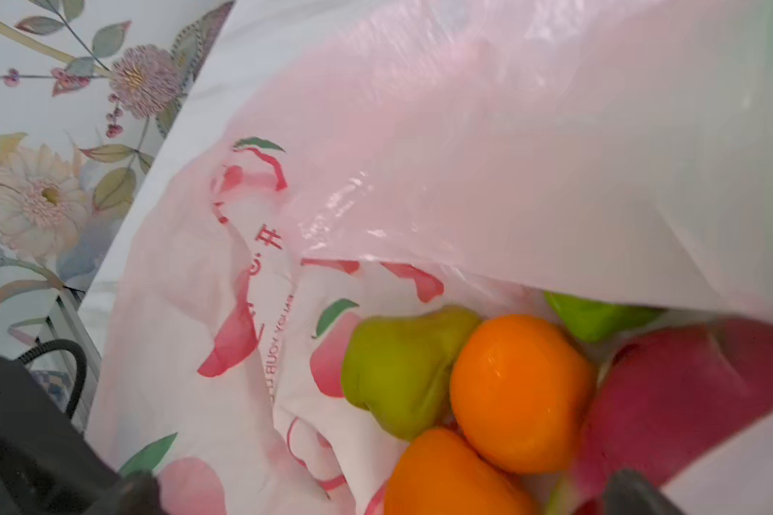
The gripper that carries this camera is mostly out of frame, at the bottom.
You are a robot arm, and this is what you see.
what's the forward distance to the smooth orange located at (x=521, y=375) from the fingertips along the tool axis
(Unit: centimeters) Still 11.6 cm.
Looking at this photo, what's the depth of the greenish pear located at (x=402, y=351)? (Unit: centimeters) It's about 27.3 cm away.
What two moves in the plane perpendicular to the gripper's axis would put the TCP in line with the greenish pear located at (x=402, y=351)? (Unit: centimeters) Aligning the claw with the greenish pear located at (x=402, y=351) in gripper coordinates takes 1.7 cm to the right and 9.7 cm down.
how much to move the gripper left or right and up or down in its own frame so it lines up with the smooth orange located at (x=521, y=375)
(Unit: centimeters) Shift 7.3 cm to the right and 8.1 cm down.
